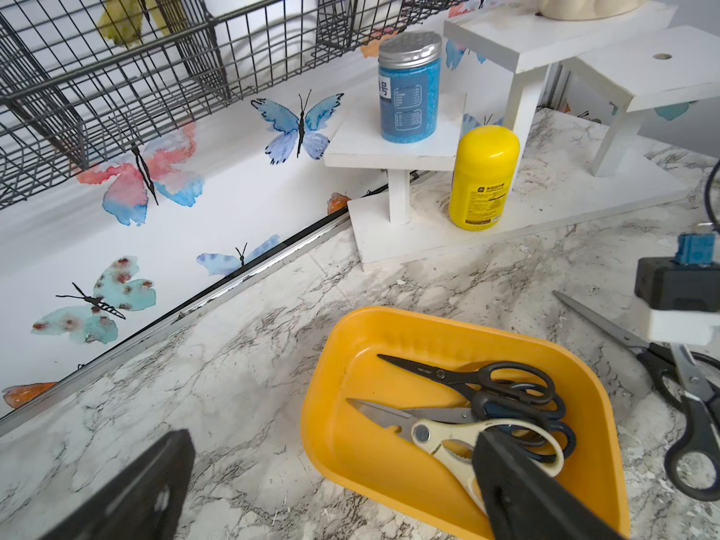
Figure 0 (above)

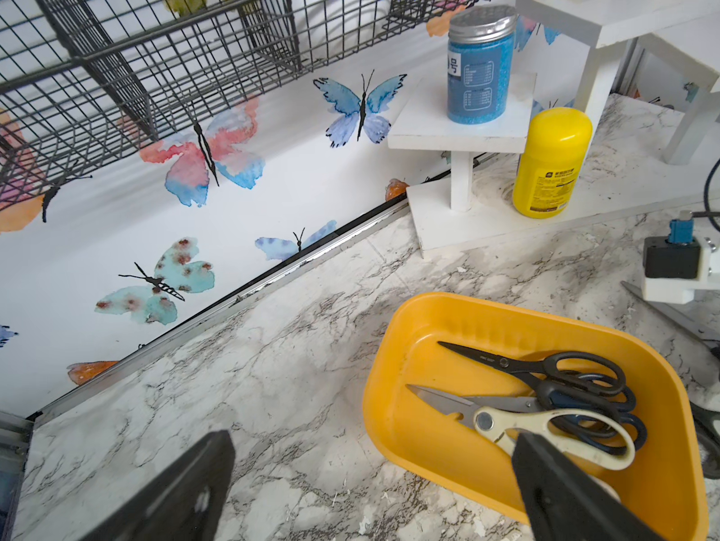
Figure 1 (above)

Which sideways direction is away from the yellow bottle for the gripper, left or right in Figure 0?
left

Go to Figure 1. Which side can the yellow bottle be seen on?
right

